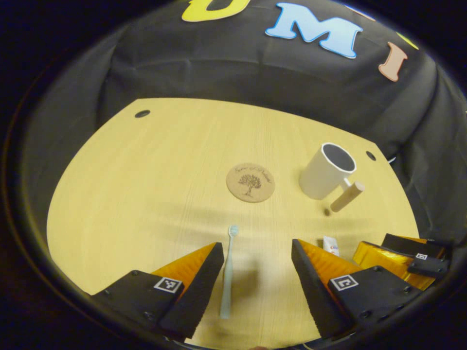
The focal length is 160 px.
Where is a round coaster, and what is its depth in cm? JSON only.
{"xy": [250, 181], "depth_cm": 31.2}
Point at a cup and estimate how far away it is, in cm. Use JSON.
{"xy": [330, 168], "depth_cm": 26.3}
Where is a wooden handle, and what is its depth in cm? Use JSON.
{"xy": [351, 192], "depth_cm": 24.8}
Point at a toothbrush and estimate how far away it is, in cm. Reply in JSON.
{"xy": [233, 231], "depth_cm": 24.1}
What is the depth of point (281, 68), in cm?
49.8
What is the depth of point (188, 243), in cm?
20.9
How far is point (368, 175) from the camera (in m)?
0.444
